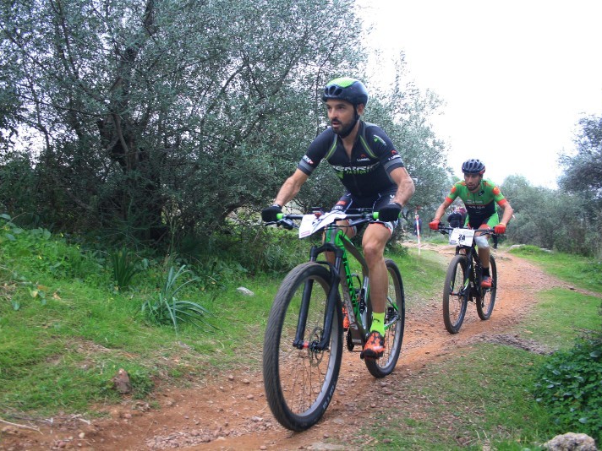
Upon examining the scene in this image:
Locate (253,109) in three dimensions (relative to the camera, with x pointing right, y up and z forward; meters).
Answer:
(-0.67, 1.62, 7.14)

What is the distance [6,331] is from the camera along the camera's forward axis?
415 centimetres

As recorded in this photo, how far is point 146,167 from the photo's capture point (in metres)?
6.91

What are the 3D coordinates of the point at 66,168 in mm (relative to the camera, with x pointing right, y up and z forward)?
(-3205, 779, 6933)

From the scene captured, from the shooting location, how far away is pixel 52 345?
4.22 m

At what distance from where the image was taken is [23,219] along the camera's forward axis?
6534 millimetres

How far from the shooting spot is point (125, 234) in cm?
686

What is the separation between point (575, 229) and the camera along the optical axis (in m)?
22.8

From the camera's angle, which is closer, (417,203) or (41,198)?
(41,198)

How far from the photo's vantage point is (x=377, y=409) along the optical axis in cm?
398

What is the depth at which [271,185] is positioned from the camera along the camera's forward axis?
25.2ft

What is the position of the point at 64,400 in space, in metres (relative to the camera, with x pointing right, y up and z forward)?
(-1.70, -1.26, 3.65)

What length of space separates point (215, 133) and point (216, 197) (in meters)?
0.93

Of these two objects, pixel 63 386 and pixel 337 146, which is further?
pixel 337 146

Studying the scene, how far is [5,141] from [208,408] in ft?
16.9

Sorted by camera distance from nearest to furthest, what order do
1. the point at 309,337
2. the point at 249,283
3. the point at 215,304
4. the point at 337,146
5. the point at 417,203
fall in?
the point at 309,337 → the point at 337,146 → the point at 215,304 → the point at 249,283 → the point at 417,203

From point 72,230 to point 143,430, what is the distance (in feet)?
13.3

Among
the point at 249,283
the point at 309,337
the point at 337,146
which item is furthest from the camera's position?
the point at 249,283

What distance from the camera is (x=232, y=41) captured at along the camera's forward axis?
7192 millimetres

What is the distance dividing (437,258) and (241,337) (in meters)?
13.9

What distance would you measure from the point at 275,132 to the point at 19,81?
3.37 m

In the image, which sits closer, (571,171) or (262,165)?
(262,165)

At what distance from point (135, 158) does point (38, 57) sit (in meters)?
1.69
